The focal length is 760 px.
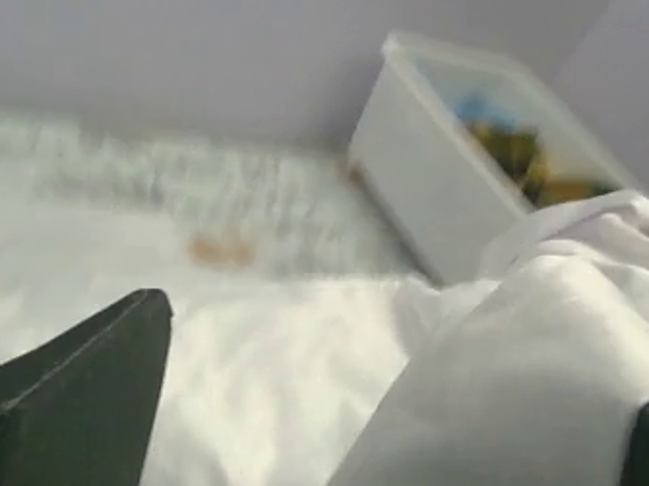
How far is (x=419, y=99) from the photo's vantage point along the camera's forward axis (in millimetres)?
857

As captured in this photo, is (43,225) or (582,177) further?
(582,177)

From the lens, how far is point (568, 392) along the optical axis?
0.361ft

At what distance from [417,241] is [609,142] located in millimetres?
364

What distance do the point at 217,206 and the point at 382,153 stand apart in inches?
10.92

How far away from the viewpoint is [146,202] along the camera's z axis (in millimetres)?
676

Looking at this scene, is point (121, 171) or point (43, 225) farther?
point (121, 171)

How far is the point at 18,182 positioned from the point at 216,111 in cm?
26.1

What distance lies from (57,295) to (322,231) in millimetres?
287

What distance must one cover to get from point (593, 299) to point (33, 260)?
1.727ft

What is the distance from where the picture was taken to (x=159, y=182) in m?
0.703

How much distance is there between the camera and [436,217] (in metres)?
0.847

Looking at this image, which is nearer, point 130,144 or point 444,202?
point 130,144

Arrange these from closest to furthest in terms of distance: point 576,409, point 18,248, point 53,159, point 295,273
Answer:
1. point 576,409
2. point 18,248
3. point 53,159
4. point 295,273

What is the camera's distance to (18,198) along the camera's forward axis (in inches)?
24.02

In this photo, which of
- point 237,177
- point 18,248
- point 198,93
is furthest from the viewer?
point 198,93

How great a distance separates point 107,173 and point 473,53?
1.763 feet

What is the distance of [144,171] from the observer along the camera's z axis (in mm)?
703

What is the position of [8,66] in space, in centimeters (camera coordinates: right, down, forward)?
(-29.5, -16.5, 71.3)

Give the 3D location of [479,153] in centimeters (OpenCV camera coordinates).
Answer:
(16.1, -9.3, 78.5)

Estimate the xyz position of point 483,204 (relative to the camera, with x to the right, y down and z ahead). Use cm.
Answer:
(16.5, -4.0, 78.2)

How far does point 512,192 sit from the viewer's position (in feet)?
2.503

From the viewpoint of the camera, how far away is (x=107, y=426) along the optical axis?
11.7cm
